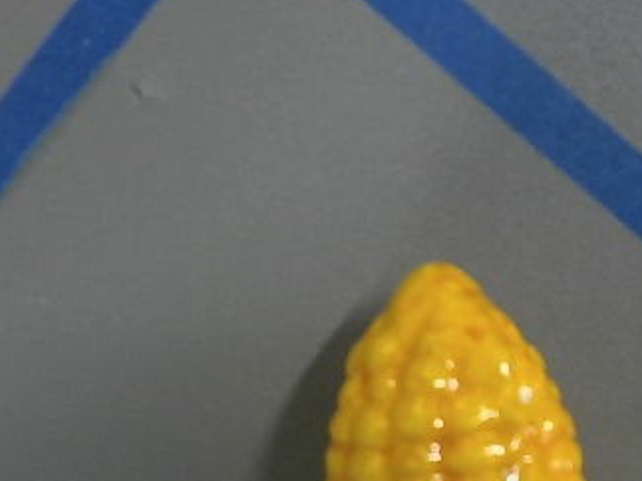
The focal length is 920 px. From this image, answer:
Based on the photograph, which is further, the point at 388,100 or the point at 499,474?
the point at 388,100

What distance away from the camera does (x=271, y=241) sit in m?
0.150

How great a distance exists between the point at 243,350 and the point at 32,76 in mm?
55

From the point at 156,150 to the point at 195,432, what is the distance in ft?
0.153

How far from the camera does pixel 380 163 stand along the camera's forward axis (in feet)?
0.483

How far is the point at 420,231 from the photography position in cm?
14.7

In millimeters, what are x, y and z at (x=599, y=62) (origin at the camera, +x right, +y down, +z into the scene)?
(43, -28, 142)

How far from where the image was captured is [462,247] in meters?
0.146

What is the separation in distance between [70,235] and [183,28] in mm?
38

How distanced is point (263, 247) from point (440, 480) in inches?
2.06

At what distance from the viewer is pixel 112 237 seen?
153 mm

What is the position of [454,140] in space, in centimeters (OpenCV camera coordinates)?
(2.1, -1.6, 14.6)

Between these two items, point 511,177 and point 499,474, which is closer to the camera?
point 499,474

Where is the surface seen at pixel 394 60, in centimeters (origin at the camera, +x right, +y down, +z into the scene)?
(1.2, -2.8, 14.6)

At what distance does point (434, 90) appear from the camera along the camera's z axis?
0.145 m

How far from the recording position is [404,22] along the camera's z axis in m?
0.145

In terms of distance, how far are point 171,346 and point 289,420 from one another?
0.023m

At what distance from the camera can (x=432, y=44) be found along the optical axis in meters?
0.145

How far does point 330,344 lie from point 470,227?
3.0cm

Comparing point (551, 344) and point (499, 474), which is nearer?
point (499, 474)

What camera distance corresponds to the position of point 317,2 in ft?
0.482
